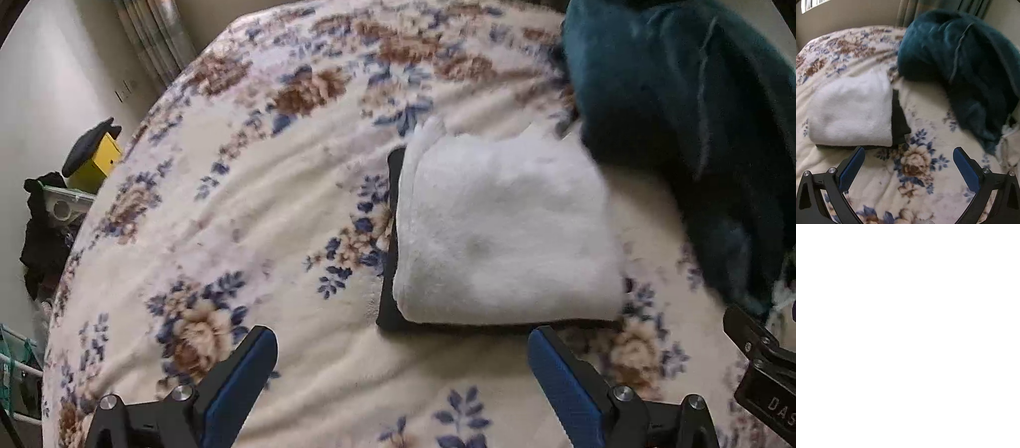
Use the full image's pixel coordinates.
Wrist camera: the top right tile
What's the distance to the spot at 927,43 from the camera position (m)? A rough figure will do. 0.31
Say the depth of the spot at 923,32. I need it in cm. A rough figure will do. 32
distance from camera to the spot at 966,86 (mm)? 323
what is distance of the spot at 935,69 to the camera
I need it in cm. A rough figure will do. 38
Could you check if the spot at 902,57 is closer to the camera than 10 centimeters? no
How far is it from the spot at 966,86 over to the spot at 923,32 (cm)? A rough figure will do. 26
